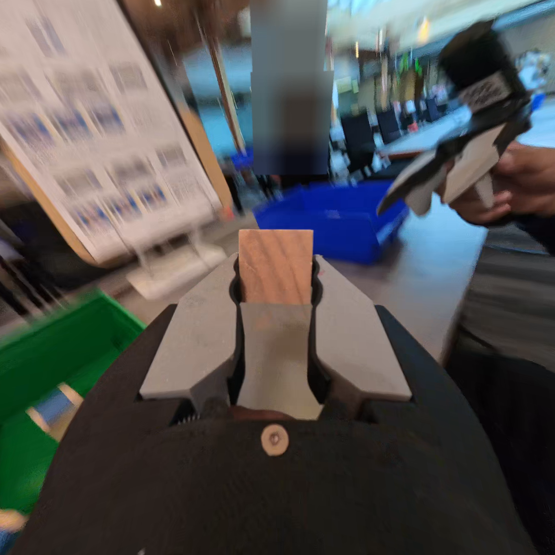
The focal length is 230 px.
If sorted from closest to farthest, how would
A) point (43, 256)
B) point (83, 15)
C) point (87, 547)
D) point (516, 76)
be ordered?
point (87, 547), point (516, 76), point (83, 15), point (43, 256)

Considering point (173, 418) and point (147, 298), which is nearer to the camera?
point (173, 418)

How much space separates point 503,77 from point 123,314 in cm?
49.5

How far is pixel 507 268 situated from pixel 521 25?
623.7 cm

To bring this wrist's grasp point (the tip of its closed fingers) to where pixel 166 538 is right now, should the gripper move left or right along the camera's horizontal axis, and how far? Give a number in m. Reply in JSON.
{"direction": "left", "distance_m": 0.018}

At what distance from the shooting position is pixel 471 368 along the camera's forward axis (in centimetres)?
40.1

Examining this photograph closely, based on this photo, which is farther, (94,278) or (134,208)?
(94,278)

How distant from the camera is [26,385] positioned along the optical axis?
310mm

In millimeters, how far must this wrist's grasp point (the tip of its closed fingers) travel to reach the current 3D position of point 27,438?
395

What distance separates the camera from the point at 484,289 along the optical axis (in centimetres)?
134.2

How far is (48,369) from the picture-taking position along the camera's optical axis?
0.33m

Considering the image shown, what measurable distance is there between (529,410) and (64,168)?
2.617 feet

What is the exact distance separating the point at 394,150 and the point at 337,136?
3164 millimetres

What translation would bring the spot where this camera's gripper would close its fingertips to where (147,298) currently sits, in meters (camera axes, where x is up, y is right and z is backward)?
(-0.061, -0.291, -0.369)

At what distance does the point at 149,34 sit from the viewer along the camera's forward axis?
15.564 feet

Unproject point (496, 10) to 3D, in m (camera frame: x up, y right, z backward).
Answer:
(5.014, 4.108, -4.369)

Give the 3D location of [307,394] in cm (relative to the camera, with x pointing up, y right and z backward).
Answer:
(-12.8, 3.4, -25.6)

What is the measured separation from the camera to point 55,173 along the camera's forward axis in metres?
0.39

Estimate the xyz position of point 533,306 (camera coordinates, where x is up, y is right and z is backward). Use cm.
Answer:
(-14.5, 129.2, -117.6)

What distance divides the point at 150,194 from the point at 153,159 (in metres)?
0.07

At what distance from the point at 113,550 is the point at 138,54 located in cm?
68.8

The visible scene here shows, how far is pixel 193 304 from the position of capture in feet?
0.30

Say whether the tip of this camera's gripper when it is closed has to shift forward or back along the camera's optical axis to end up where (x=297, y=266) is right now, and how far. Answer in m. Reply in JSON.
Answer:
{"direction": "back", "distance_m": 0.034}

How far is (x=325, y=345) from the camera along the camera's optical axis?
0.250 ft

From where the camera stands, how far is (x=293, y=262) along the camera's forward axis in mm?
119

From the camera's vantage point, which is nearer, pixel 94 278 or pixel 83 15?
pixel 83 15

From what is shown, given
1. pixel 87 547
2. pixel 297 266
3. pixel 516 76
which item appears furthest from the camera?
pixel 516 76
